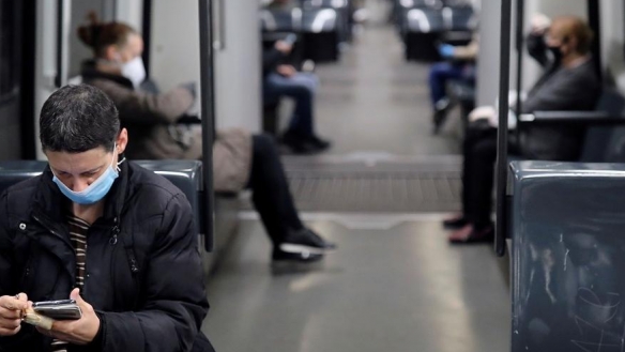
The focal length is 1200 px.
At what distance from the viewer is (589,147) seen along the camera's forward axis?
5.53 meters

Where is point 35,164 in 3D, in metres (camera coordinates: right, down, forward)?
(-0.75, -0.03, 3.28)

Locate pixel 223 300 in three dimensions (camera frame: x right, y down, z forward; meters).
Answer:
(-0.40, 0.55, 5.37)

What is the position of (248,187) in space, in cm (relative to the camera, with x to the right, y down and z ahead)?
(-31, 6, 584)

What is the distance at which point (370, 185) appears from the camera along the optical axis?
7.99 m

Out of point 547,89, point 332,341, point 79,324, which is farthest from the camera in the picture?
point 547,89

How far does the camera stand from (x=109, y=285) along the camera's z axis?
265 cm

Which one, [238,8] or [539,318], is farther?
[238,8]

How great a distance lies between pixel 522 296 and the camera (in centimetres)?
304

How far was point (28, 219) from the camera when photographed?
2629 millimetres

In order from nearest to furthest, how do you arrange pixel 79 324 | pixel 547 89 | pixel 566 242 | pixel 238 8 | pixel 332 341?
pixel 79 324
pixel 566 242
pixel 332 341
pixel 547 89
pixel 238 8

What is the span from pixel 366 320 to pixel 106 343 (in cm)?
267

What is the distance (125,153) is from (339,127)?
19.2 feet

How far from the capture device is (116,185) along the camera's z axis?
2636 mm

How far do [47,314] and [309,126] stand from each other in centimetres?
726

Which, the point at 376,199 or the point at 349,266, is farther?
the point at 376,199

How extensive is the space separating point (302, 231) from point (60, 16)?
1.59m

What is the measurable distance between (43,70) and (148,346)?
294 centimetres

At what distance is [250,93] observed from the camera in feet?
24.5

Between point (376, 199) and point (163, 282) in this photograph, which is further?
point (376, 199)

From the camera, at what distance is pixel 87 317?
7.98ft

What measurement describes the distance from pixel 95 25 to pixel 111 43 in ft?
0.62

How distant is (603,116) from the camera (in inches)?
202
